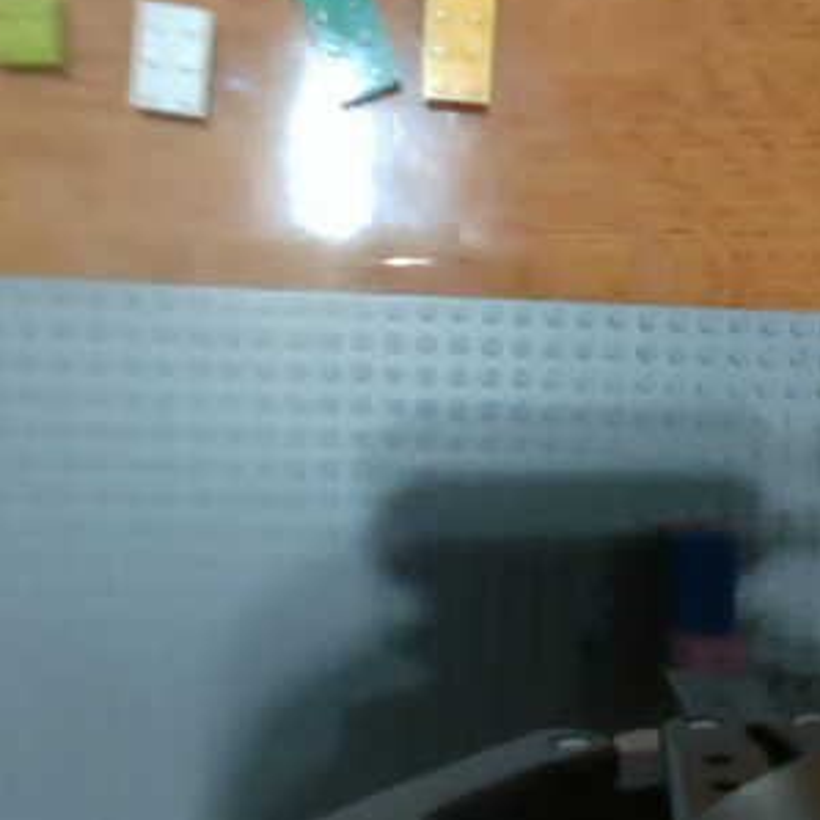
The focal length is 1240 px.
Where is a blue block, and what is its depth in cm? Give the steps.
Location: (697, 548)
Edges: (700, 532), (700, 634)
Size in the image = 634 - 532 = 102 px
Physical size ~ 2.5 cm
Distance from the camera = focal length * physical size / size in the image = 1240 * 2.5 / 102 = 30.4 cm
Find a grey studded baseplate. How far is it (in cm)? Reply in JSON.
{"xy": [100, 562], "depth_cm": 30.7}
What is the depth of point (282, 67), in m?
0.301
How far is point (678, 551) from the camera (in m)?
0.303
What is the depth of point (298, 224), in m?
0.305
